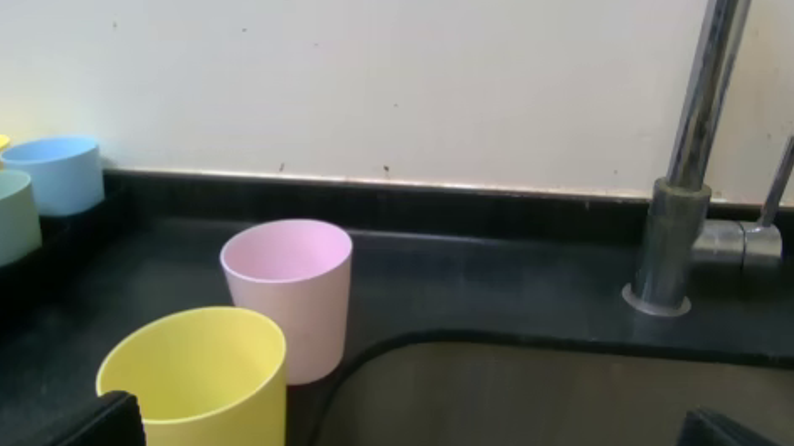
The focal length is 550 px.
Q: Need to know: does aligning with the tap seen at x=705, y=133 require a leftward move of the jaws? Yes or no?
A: No
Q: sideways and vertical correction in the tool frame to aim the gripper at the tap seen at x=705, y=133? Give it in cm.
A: 17.7 centimeters right, 3.0 centimeters down
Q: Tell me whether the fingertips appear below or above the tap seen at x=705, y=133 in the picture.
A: Below
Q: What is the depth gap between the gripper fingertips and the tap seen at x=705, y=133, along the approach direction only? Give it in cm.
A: 26.4 centimeters
